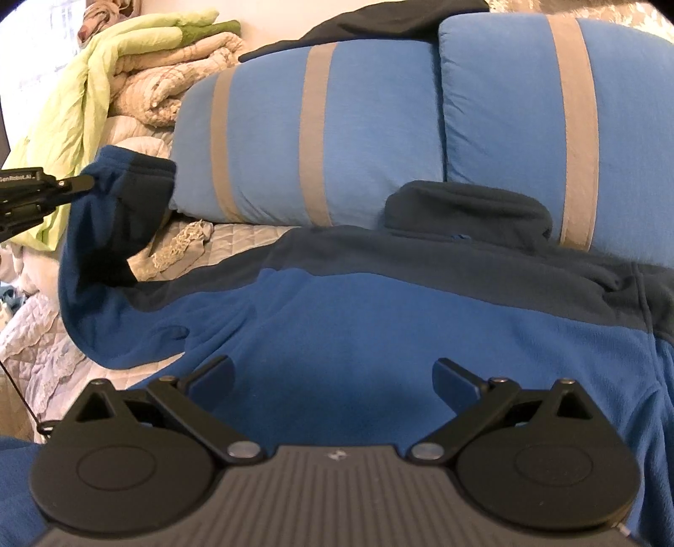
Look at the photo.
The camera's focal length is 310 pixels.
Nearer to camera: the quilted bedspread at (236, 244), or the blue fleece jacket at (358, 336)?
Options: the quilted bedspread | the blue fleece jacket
the blue fleece jacket
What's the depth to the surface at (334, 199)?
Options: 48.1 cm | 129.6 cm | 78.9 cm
48.1 cm
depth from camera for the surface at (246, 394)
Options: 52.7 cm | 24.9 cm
24.9 cm
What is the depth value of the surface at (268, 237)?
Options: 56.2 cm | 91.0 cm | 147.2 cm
56.2 cm
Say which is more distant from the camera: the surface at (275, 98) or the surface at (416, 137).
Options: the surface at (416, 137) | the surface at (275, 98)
the surface at (275, 98)
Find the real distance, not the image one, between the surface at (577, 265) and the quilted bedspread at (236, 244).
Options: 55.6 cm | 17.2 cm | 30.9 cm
55.6 cm
